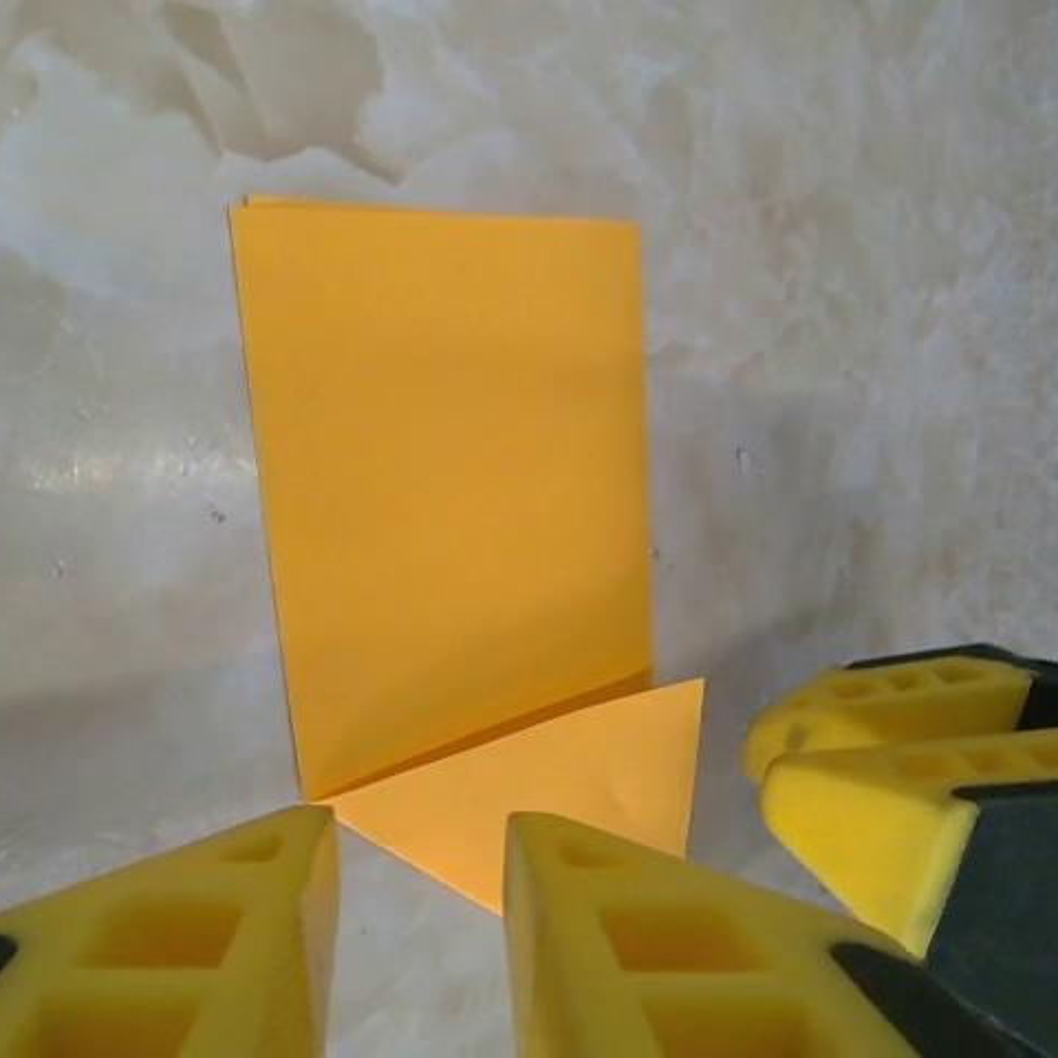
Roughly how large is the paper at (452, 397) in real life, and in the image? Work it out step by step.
True span ≈ 10.4 cm
Opposite edges: (432, 212), (491, 738)
Span in the image = √((491 - 432)² + (738 - 212)²) = 529 px
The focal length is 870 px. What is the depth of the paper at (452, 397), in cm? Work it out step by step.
Distance = focal length · true span / span in the image = 870 · 10.4 / 529 = 17.1 cm
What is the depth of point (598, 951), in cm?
6.4
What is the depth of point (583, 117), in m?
0.184
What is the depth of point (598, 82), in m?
0.186
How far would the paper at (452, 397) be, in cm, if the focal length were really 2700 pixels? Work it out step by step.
Distance = focal length · true span / span in the image = 2700 · 10.4 / 529 = 53.1 cm
